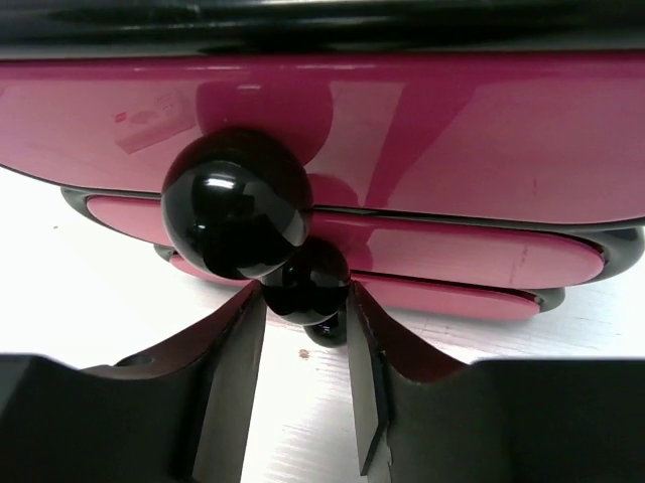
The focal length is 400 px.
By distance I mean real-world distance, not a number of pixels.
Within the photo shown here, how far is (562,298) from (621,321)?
0.059 metres

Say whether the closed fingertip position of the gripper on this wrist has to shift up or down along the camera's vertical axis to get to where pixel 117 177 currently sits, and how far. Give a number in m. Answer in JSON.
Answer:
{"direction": "up", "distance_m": 0.037}

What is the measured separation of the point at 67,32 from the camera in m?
0.069

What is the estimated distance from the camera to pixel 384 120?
72 mm

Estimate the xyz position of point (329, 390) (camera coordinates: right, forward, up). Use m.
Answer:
(0.003, 0.211, -0.077)

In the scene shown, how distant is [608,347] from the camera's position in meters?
0.193

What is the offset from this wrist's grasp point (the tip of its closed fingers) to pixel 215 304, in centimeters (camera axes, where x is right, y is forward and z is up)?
(-6.0, 9.2, -1.8)

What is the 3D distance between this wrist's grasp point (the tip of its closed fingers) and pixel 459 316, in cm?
10.2

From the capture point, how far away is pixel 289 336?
22.6 cm

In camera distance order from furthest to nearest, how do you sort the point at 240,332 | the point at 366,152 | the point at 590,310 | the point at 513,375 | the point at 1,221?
the point at 1,221 > the point at 590,310 > the point at 240,332 > the point at 366,152 > the point at 513,375

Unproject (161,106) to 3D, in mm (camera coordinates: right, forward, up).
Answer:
(-33, 80, 29)

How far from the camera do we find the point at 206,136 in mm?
80

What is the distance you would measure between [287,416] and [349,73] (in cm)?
19.0

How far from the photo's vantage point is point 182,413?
0.062 m

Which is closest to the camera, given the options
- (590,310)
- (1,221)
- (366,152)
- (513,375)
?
(513,375)

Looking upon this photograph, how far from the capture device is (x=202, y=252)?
0.079 meters

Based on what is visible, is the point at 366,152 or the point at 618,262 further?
the point at 618,262

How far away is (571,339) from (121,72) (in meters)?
0.220

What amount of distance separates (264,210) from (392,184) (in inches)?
1.26

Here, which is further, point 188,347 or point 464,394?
point 188,347

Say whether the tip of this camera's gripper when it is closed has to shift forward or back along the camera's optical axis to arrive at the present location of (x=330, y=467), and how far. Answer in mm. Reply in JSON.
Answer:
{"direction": "forward", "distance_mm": 49}

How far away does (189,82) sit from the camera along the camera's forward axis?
0.237 ft

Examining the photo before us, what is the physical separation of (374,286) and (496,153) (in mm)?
105

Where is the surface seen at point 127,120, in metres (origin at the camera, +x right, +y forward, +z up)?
(-0.043, 0.087, 0.028)

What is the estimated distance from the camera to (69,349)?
25.0 cm

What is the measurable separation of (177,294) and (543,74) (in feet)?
0.768

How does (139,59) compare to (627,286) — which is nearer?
(139,59)
